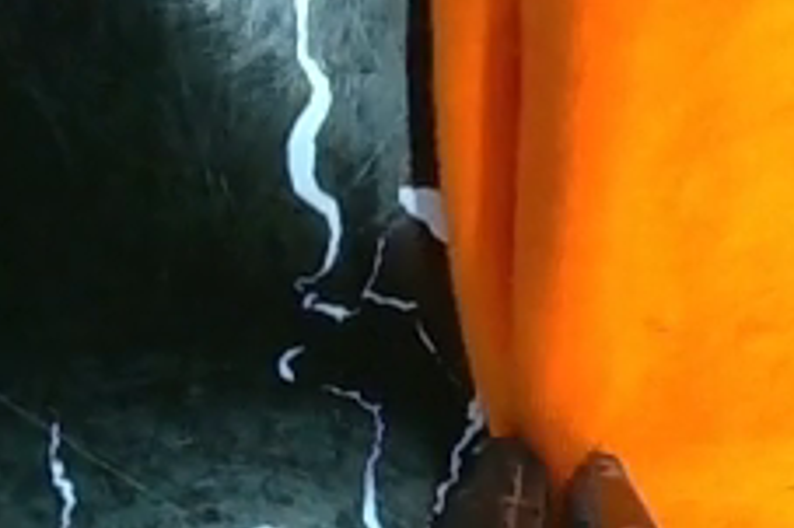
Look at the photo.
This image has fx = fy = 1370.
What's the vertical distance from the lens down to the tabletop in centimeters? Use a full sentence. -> The lens's height over the tabletop is 11.7 cm.
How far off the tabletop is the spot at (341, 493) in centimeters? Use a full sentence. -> The spot at (341, 493) is 0.0 cm above the tabletop.
